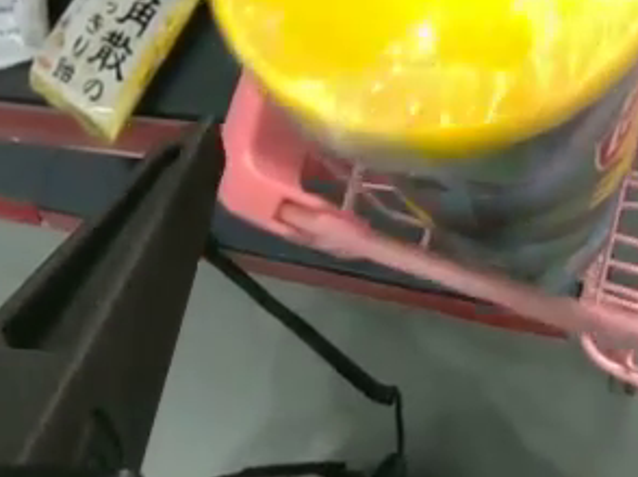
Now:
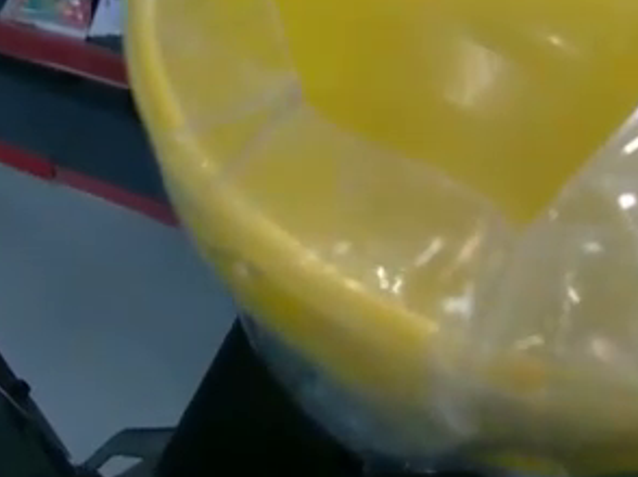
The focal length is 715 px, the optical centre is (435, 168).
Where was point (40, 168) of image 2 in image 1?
[27, 214]
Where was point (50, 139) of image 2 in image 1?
[28, 182]
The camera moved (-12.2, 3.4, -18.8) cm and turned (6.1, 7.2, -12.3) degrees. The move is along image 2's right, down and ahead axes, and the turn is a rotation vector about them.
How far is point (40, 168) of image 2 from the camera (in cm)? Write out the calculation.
Same point in image 1: (27, 214)
Lens distortion: small
Corrected for the turn = (27, 214) rotated by (-6.1, -7.2, 12.3) degrees = (-114, 191)
Shift in x = -114 − 40 = -154 px
Pixels from centre = -114 − 435 = -549 px
Depth = (focal length × move right − pixels from centre × move ahead) ÷ shift = (715 × (-12.2) − (-549) × (-18.8)) ÷ (-154) = (-8723 − 10321.2) ÷ (-154) = -19044.2 ÷ (-154) = 123.7 cm
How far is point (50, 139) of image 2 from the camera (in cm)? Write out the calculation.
Same point in image 1: (28, 182)
Lens distortion: small
Corrected for the turn = (28, 182) rotated by (-6.1, -7.2, 12.3) degrees = (-102, 157)
Shift in x = -102 − 50 = -152 px
Pixels from centre = -102 − 435 = -537 px
Depth = (focal length × move right − pixels from centre × move ahead) ÷ shift = (715 × (-12.2) − (-537) × (-18.8)) ÷ (-152) = (-8723 − 10095.6) ÷ (-152) = -18818.6 ÷ (-152) = 123.8 cm
